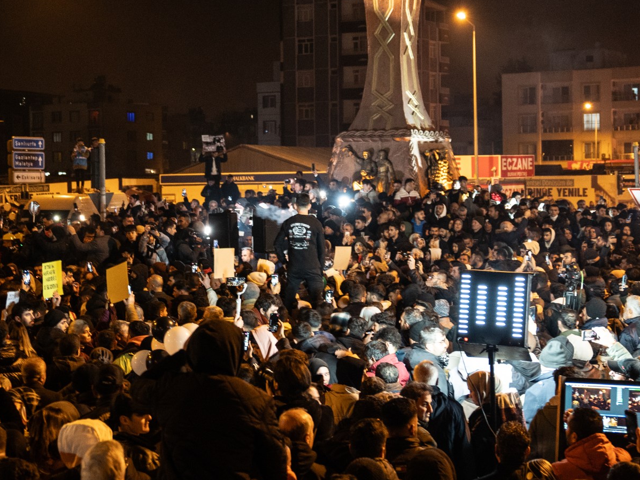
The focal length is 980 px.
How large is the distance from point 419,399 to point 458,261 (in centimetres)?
951

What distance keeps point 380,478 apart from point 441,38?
2633 inches

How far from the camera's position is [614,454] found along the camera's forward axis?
5.63 meters

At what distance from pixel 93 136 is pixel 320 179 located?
5077cm

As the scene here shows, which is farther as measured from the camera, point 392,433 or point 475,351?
point 475,351

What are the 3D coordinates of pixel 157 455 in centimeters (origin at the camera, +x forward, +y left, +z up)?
(570, 94, -125)

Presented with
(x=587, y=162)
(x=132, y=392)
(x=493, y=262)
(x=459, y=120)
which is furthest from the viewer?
(x=459, y=120)

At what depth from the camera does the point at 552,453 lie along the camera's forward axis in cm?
666

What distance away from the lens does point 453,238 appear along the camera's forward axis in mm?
18792

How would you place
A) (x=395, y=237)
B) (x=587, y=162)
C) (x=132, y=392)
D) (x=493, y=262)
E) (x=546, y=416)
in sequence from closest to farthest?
1. (x=132, y=392)
2. (x=546, y=416)
3. (x=493, y=262)
4. (x=395, y=237)
5. (x=587, y=162)

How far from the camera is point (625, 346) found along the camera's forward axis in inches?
374

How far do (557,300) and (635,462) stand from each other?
701 cm

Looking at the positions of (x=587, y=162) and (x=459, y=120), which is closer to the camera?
(x=587, y=162)

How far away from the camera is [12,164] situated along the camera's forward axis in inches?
826

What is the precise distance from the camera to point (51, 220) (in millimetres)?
19665

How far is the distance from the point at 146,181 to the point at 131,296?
92.5ft

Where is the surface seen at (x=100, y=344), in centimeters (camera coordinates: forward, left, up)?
(874, 196, -93)

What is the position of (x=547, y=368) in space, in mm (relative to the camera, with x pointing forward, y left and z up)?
(8609, -1962, -1106)

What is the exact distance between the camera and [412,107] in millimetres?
30381

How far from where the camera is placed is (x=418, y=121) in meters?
30.6

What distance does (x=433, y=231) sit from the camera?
61.0ft

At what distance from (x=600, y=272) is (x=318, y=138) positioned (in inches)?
2100
